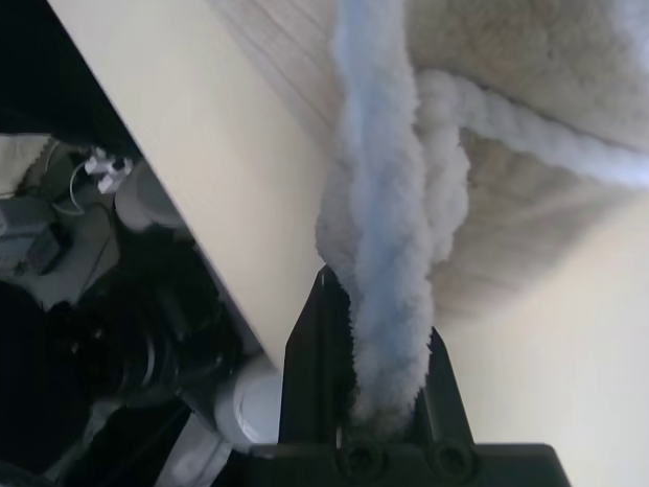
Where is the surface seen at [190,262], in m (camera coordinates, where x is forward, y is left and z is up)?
(0.415, 0.136, -0.020)

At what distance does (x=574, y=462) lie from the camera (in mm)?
177

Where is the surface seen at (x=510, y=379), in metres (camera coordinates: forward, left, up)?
(0.183, -0.083, -0.061)

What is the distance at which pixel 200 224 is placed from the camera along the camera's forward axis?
245mm

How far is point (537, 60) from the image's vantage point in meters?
0.138

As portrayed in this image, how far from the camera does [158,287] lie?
0.390m

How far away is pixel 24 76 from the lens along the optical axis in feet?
1.840

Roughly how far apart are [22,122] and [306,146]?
596mm

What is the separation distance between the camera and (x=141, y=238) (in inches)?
16.40

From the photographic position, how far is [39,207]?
1392 mm

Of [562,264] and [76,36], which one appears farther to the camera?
[76,36]

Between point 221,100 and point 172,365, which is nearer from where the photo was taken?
point 221,100

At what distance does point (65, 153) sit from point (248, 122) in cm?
148.2

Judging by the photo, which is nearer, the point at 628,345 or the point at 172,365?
the point at 628,345

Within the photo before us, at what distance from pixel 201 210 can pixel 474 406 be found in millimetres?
179

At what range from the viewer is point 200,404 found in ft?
1.350

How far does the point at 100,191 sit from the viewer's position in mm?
1333

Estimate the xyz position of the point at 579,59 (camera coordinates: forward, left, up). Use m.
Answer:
(0.135, -0.084, 0.061)

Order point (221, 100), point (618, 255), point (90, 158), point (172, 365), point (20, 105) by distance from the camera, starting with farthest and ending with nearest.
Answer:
point (90, 158)
point (20, 105)
point (172, 365)
point (221, 100)
point (618, 255)

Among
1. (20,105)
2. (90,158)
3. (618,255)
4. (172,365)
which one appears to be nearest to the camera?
(618,255)

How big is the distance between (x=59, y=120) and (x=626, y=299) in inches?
29.10

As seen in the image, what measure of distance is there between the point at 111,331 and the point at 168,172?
0.604 ft

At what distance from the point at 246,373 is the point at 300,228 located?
24.5 centimetres
